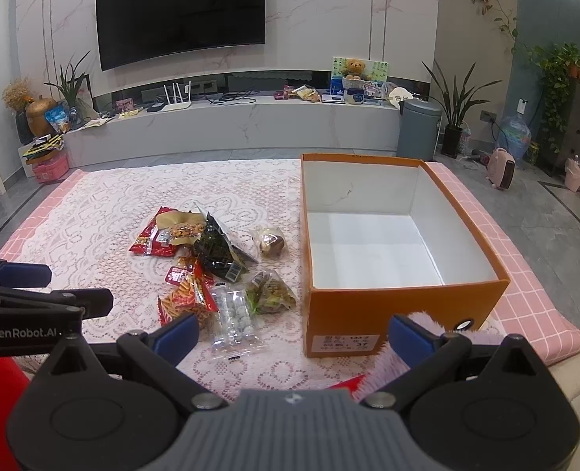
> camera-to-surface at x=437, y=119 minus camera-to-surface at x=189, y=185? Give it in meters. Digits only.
0.84
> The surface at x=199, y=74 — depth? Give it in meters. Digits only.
1.72
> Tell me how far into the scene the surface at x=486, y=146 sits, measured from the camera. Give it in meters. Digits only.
1.95
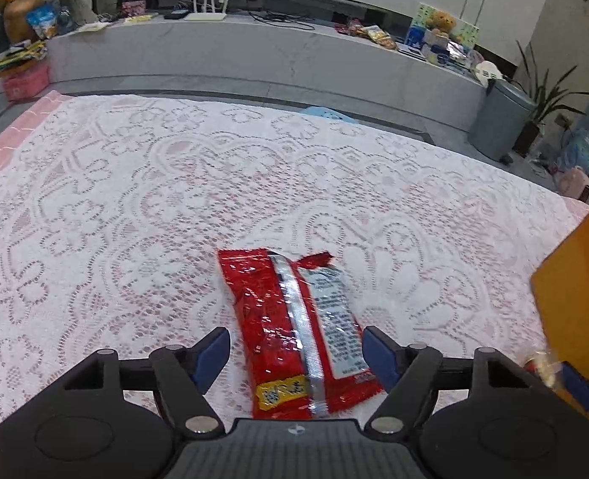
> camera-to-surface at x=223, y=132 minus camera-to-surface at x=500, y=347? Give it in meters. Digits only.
0.13
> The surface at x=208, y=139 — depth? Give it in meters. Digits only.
0.32
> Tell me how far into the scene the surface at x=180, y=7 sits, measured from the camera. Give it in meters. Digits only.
1.25
